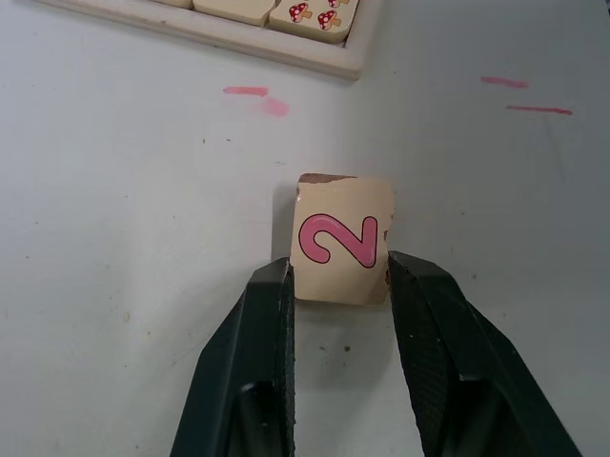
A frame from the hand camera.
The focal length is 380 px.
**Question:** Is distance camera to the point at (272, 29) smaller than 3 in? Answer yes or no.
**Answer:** No

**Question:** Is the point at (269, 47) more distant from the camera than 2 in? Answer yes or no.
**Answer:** Yes

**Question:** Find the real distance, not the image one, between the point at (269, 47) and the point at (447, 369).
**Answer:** 4.3 in

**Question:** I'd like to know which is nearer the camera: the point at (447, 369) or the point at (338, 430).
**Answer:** The point at (447, 369)

